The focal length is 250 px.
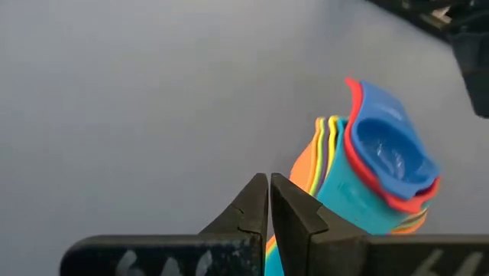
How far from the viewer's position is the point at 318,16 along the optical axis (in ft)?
1.338

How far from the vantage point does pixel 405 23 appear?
0.524m

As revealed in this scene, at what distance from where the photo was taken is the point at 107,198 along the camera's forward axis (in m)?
0.154

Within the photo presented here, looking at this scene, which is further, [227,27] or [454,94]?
[454,94]

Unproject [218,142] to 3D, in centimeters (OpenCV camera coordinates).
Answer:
(-2.3, 0.2, 20.3)

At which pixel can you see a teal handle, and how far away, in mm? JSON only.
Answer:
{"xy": [340, 201], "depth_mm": 128}

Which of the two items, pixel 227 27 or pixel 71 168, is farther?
pixel 227 27

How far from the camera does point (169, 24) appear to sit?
0.900 ft

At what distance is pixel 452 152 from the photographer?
30.0 cm

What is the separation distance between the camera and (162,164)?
0.582 ft

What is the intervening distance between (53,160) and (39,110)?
1.74 inches

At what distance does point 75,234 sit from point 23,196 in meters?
0.038

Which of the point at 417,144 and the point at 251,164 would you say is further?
the point at 251,164

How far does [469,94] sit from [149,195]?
0.840ft

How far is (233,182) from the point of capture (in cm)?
18.7

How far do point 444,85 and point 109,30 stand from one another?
1.626 ft

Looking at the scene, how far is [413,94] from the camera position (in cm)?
35.5

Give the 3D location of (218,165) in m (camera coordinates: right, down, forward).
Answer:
(-0.021, 0.020, 0.191)
